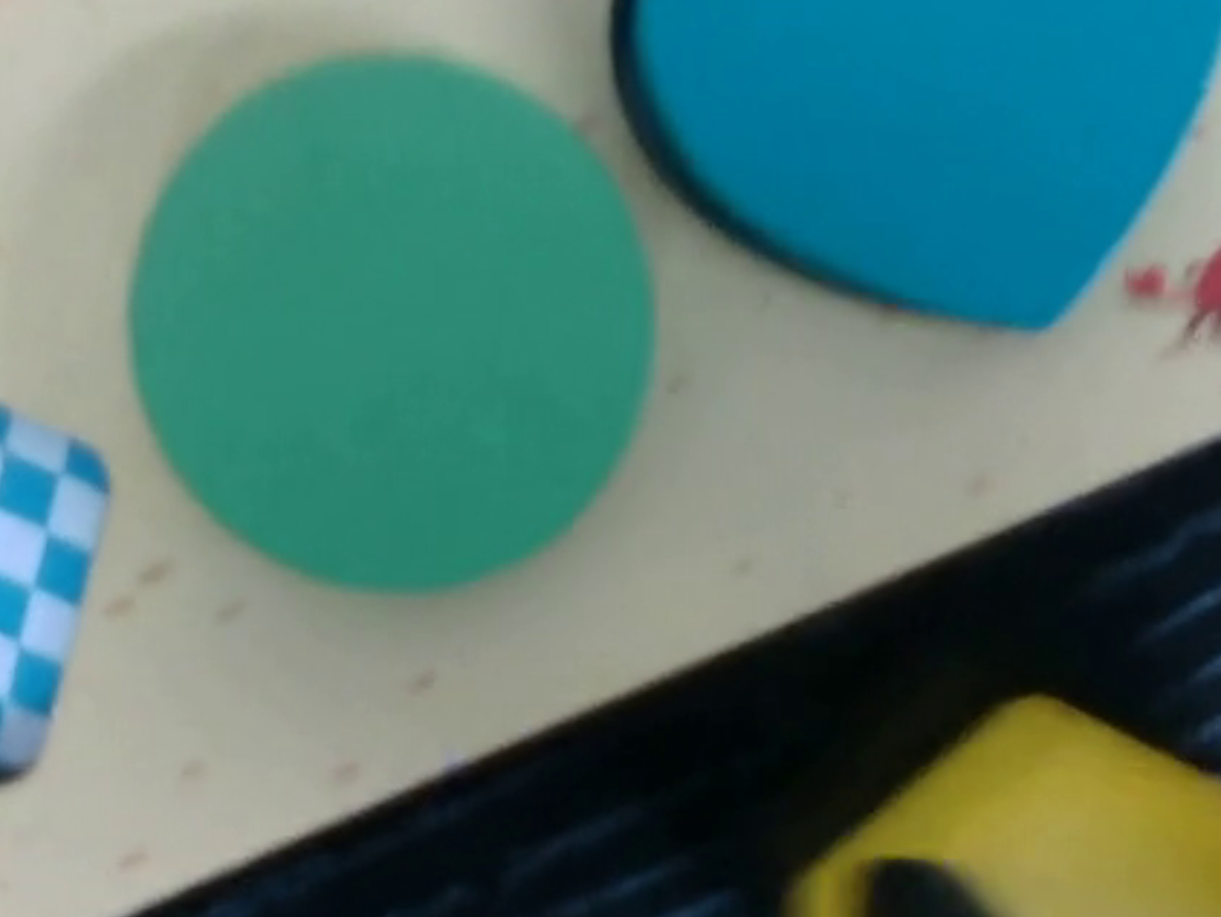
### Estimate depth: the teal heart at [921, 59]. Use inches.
4.3in

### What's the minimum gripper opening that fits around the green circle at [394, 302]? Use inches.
1.3in

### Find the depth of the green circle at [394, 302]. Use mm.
110mm

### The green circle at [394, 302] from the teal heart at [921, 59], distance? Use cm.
3.6cm

